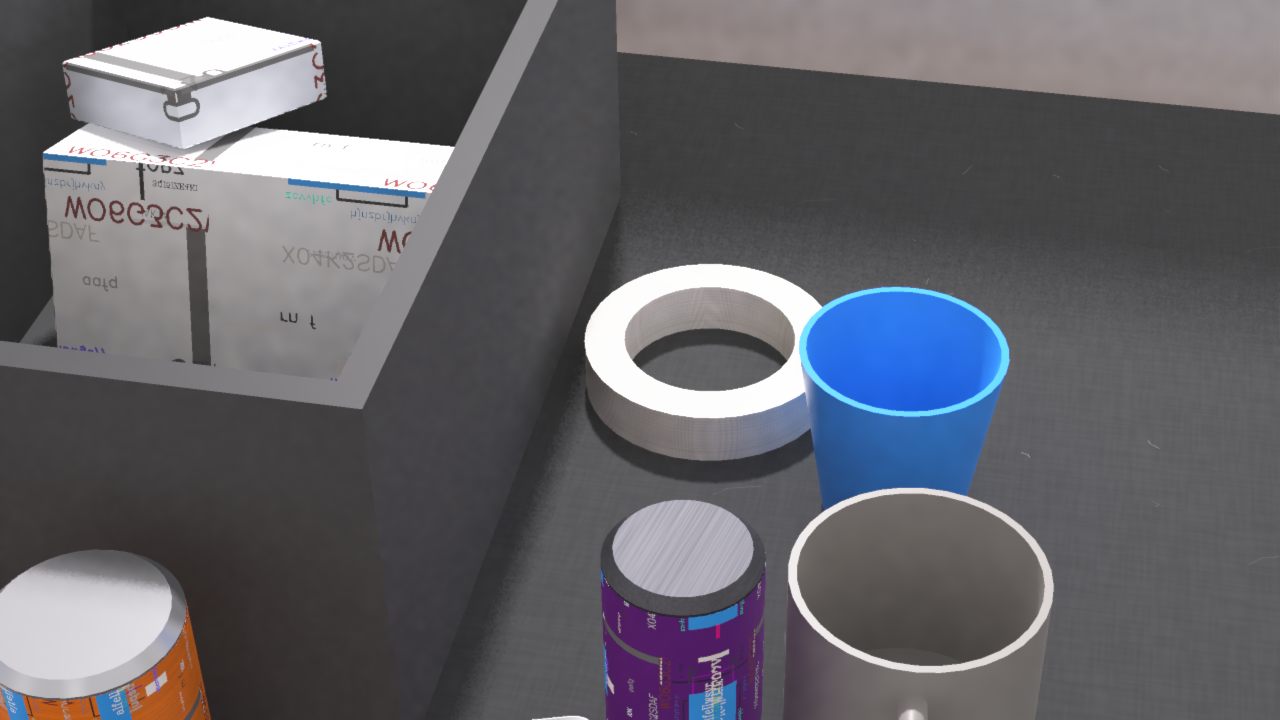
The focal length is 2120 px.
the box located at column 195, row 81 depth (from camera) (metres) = 0.91
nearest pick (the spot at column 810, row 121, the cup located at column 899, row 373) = cup located at column 899, row 373
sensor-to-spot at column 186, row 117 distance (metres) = 0.91
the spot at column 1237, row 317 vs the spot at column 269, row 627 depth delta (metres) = 0.23
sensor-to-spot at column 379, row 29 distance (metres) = 1.03
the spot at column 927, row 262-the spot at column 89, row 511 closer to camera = spot at column 89, row 511
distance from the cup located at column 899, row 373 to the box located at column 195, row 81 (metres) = 0.32
